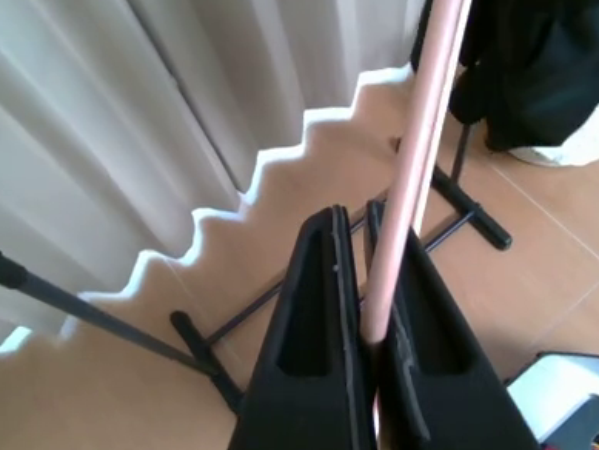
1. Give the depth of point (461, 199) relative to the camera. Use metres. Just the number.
1.26
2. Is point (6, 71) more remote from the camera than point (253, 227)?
no
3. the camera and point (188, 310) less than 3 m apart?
yes
